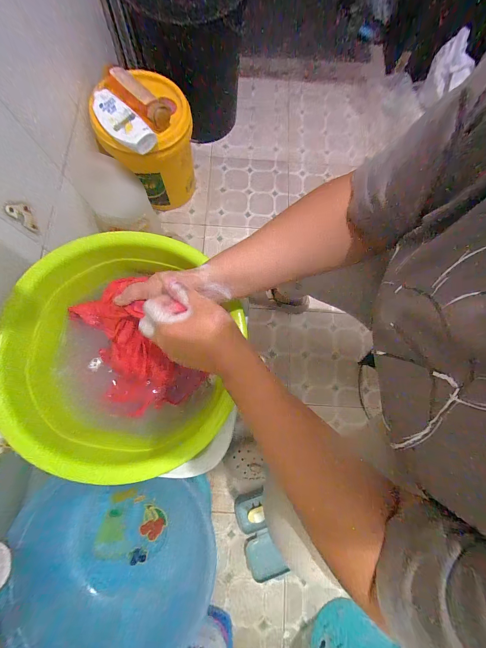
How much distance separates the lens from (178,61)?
0.882 m

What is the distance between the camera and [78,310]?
1.397 feet

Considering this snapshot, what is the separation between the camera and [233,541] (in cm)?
68.6

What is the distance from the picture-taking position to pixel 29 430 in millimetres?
323

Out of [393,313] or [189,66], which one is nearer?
[393,313]

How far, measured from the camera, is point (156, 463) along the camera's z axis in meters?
0.323

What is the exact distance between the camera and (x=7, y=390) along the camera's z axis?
1.087ft

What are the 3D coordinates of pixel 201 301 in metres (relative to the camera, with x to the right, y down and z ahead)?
(-0.043, -0.023, 0.264)

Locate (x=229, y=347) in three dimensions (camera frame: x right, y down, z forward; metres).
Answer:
(-0.014, 0.024, 0.260)

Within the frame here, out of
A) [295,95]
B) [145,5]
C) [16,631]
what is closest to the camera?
[16,631]

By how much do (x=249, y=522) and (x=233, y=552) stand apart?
9.2cm

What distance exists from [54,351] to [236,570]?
2.332ft

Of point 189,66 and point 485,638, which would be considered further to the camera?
point 189,66

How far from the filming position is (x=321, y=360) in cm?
84.4

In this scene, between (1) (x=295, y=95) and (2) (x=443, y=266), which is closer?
(2) (x=443, y=266)

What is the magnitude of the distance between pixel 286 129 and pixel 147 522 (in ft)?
4.267

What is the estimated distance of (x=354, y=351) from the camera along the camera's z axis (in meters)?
0.841

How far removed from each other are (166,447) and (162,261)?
10.87 inches

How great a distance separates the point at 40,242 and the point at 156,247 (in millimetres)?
333

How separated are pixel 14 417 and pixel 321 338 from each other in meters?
0.770

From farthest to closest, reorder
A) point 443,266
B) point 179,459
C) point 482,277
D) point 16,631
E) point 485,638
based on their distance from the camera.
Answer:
point 16,631 > point 179,459 > point 443,266 > point 482,277 > point 485,638

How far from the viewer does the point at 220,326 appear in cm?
26.0

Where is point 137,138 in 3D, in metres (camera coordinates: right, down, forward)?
(-0.252, -0.442, 0.611)
